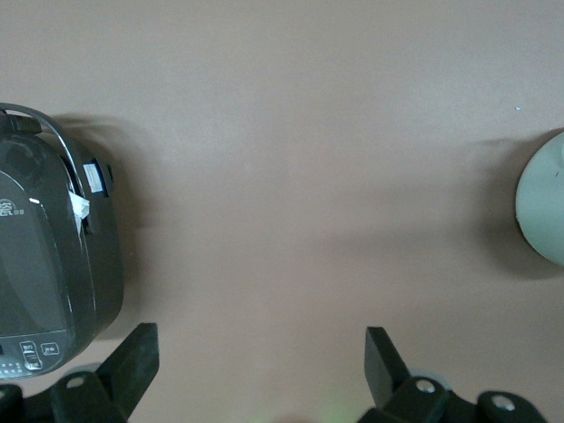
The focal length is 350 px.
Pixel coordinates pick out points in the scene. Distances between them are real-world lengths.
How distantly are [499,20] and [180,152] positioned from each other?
581 mm

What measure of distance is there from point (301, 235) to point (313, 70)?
0.938 feet

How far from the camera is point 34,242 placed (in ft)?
1.508

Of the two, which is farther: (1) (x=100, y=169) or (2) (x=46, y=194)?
(1) (x=100, y=169)

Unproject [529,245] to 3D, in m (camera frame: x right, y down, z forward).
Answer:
(0.452, 0.062, 0.633)

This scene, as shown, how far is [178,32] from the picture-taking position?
0.588m

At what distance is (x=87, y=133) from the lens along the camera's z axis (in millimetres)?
615

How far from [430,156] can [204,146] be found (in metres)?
0.396

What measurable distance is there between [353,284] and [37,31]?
70.0 centimetres

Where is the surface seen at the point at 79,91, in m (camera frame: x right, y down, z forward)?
(-0.349, -0.207, 0.604)

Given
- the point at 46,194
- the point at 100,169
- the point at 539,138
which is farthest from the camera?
the point at 539,138

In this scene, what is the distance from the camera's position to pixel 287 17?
22.90 inches

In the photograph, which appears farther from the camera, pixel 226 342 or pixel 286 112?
pixel 226 342

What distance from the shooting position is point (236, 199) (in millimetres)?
629

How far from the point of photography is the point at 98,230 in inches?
20.69

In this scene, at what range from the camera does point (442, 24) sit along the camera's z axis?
580 mm

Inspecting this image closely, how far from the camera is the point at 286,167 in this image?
61.9 centimetres

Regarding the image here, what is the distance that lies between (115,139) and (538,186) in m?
0.704

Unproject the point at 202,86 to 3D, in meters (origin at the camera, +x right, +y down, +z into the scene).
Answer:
(-0.135, -0.213, 0.601)

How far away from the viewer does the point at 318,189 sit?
0.623 metres

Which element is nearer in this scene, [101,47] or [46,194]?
[46,194]

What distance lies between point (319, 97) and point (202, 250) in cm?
34.0

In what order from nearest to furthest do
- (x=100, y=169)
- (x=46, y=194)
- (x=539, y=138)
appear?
(x=46, y=194), (x=100, y=169), (x=539, y=138)
